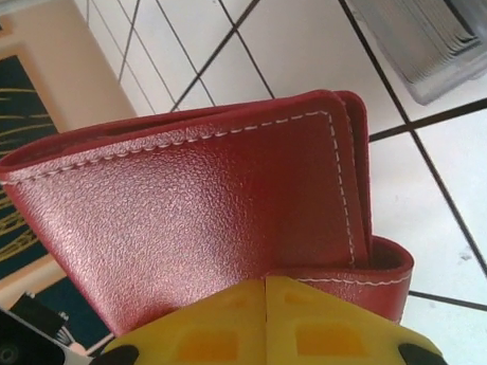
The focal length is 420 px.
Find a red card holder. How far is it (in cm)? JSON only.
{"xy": [162, 210], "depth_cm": 9.8}
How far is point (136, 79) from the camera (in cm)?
55.2
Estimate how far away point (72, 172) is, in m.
0.09
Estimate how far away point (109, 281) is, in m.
0.11
